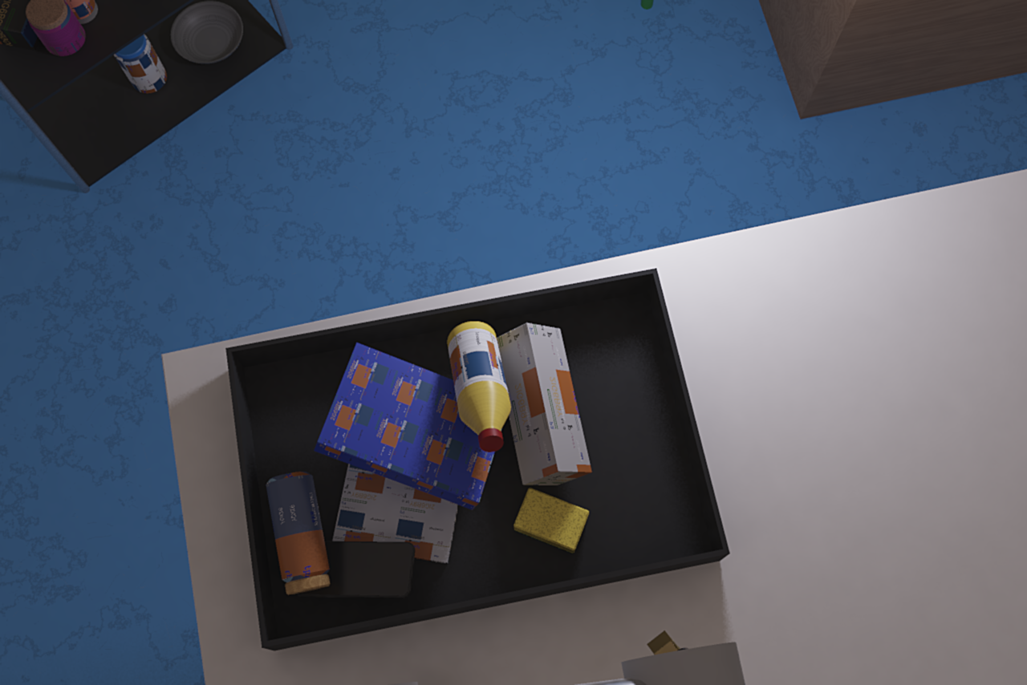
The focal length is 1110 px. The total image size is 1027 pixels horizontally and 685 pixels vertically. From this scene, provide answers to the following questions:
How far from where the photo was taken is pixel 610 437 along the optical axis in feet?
5.04

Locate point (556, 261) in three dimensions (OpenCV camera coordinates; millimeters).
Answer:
(91, -171, 2355)

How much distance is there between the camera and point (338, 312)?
2.32m

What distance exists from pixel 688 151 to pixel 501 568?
1.26 metres

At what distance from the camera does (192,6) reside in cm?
250.6

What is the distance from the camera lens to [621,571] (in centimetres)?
140.8

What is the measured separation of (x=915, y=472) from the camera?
59.89 inches

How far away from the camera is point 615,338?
1.58 meters

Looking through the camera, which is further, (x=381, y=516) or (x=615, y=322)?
(x=615, y=322)

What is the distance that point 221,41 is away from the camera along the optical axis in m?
2.52

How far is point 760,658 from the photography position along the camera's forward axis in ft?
4.74

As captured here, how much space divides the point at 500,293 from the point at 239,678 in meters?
0.63

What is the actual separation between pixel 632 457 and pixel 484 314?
0.941 feet

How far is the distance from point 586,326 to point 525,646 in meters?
0.45

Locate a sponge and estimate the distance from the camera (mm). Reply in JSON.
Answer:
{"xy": [551, 520], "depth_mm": 1464}

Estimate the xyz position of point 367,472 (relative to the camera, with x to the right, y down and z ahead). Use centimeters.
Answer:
(-19.8, 17.6, 151.3)

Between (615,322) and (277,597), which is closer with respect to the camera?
(277,597)

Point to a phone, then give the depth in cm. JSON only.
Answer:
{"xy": [367, 570], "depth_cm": 144.7}

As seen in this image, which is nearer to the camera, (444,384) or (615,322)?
(444,384)
